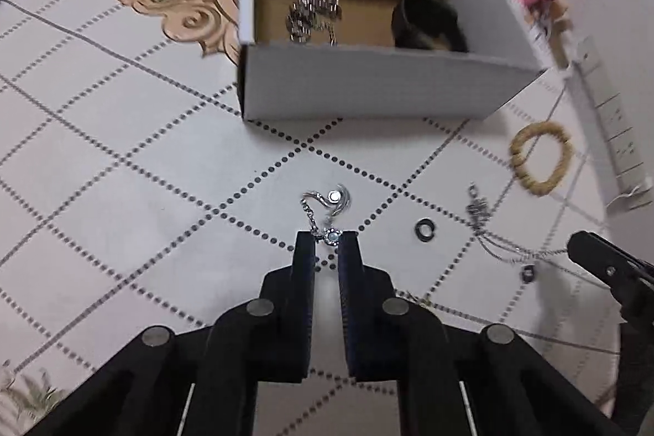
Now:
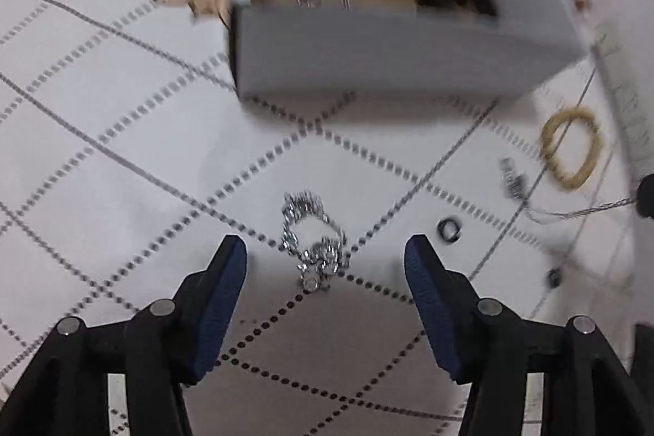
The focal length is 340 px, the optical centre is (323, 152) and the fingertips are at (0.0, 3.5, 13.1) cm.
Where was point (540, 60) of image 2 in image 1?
[504, 85]
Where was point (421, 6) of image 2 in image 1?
[397, 42]
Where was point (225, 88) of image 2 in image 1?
[233, 114]
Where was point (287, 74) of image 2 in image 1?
[284, 101]
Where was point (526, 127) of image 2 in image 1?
[496, 141]
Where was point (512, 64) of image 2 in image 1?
[478, 90]
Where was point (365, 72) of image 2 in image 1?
[349, 100]
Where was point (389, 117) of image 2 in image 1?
[371, 136]
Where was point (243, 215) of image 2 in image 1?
[249, 218]
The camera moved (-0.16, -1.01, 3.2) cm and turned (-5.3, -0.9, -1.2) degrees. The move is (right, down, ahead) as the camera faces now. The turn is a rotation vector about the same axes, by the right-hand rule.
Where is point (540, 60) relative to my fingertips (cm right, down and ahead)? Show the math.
In image 1: (504, 85)
Lens distortion: too large to triangulate
Estimated depth ~ 14.4 cm
Right of the camera ~ 11.2 cm
Down from the camera ~ -4.7 cm
Offset = (right, down, depth) - fingertips = (11.2, -4.7, 14.4) - (0.0, 3.5, 13.1) = (11.2, -8.2, 1.3) cm
If I closed now, would that point be between the fingertips? no
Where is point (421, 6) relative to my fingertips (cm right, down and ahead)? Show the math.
In image 1: (397, 42)
Lens distortion: too large to triangulate
Estimated depth ~ 19.6 cm
Right of the camera ~ 6.2 cm
Down from the camera ~ -9.3 cm
Offset = (right, down, depth) - fingertips = (6.2, -9.3, 19.6) - (0.0, 3.5, 13.1) = (6.2, -12.8, 6.5) cm
If I closed now, would that point be between the fingertips? no
